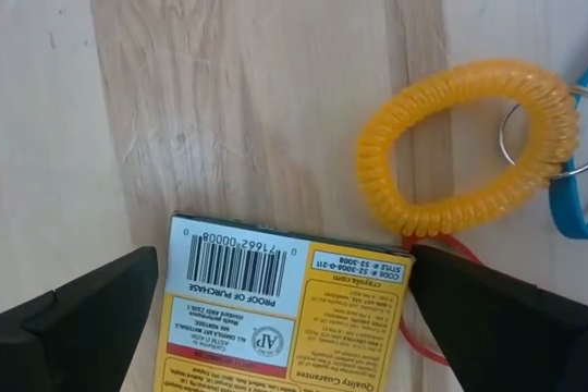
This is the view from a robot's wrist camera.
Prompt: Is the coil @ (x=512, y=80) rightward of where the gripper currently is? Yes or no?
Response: yes

